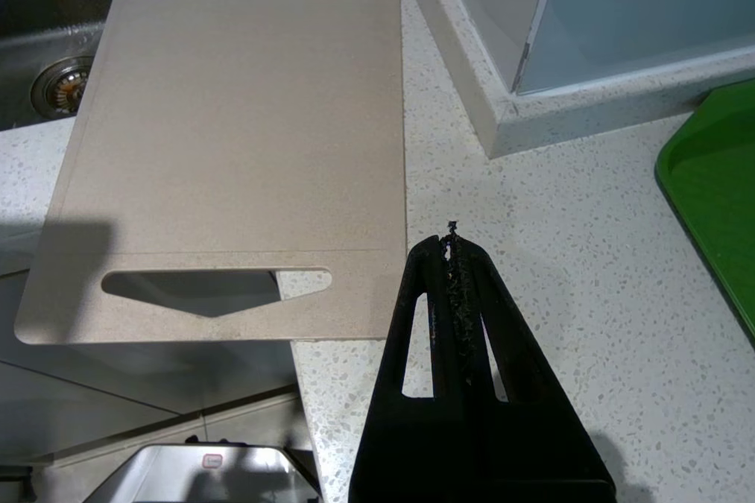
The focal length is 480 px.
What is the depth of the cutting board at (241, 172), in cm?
35.1
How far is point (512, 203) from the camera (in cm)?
34.5
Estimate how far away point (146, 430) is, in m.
1.15
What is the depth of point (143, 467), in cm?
86.9
